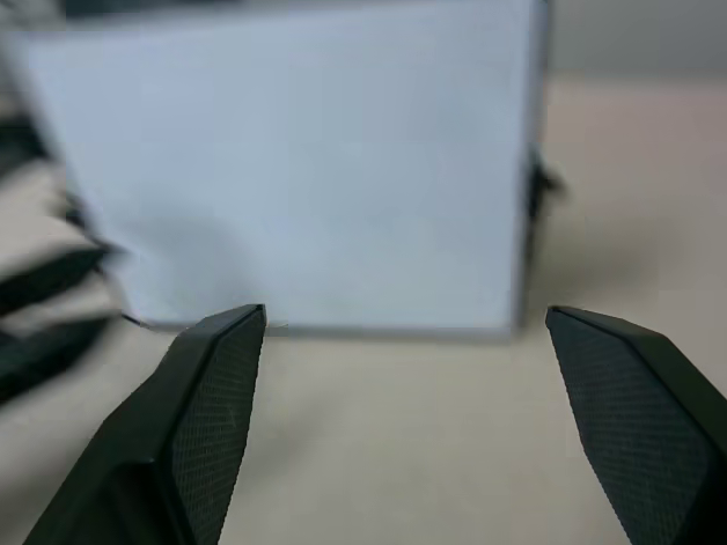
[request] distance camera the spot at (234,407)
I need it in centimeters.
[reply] 8.0 centimetres
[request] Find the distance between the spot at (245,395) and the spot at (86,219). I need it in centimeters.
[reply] 26.7 centimetres
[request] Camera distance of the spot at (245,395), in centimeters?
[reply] 8.7 centimetres
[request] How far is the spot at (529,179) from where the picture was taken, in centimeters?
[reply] 24.6 centimetres
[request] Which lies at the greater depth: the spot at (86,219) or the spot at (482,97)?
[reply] the spot at (86,219)
